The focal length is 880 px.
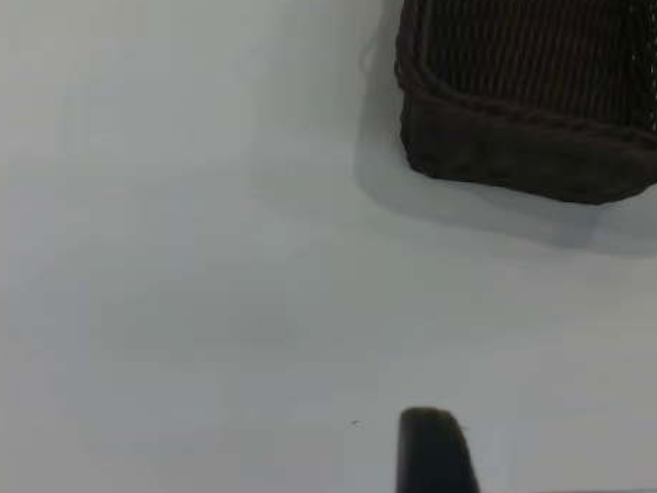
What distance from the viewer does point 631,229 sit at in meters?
0.547

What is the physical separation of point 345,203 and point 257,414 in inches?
5.63

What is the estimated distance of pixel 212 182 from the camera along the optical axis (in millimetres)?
529

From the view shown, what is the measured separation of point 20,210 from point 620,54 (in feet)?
1.277

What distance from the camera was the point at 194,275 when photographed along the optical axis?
1.626 feet

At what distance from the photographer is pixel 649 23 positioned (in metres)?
0.591

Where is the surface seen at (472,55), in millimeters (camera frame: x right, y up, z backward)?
(93, 123, -579)

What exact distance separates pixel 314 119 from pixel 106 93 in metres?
0.131

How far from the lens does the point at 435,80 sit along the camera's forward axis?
45.4cm

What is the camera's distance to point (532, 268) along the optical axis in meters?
0.525

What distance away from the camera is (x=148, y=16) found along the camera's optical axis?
58.6 cm

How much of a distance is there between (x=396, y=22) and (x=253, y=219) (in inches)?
7.22

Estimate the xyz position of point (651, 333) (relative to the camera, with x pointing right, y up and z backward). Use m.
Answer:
(0.184, -0.050, -0.514)

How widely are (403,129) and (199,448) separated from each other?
0.738ft

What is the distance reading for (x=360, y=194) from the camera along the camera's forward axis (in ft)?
1.758

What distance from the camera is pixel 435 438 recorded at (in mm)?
114

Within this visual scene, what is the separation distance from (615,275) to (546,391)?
0.090 m

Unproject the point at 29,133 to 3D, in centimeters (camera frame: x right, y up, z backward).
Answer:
(-18.0, 6.8, -53.0)
